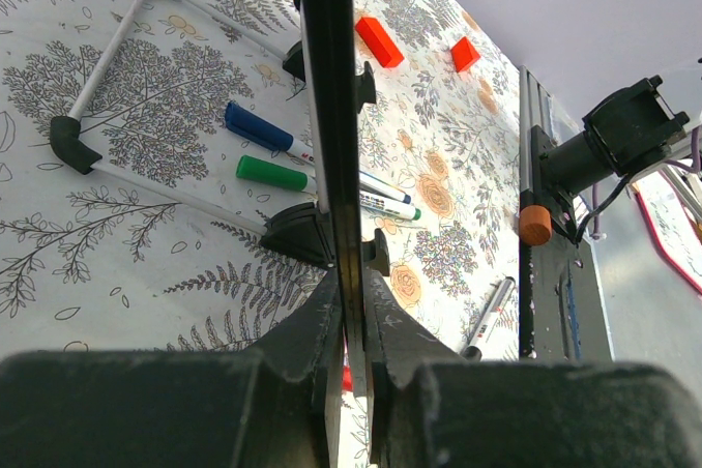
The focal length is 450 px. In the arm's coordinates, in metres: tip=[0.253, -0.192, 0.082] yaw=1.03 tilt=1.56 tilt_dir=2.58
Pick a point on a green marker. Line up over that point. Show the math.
Green marker: at (255, 170)
Spot straight below the gripper: (250, 351)
Gap right in the picture ≈ -0.018 m
Gap up in the picture ≈ 0.096 m
Picture right, in the arm's axes = (cos(yaw), sin(yaw)) = (cos(1.03), sin(1.03)) = (0.515, 0.857)
Picture up, in the arm's axes = (-sin(yaw), cos(yaw)) = (-0.857, 0.515)
Move = gap right × picture right + gap up × picture up = -0.018 × (0.515, 0.857) + 0.096 × (-0.857, 0.515) = (-0.092, 0.034) m
Goal = tip + move = (0.253, -0.192) + (-0.092, 0.034) = (0.161, -0.158) m
Length of the move = √((-0.092)² + 0.034²) = 0.098 m
Lined up already (within 0.02 m)? 0.098 ≥ 0.02, so no
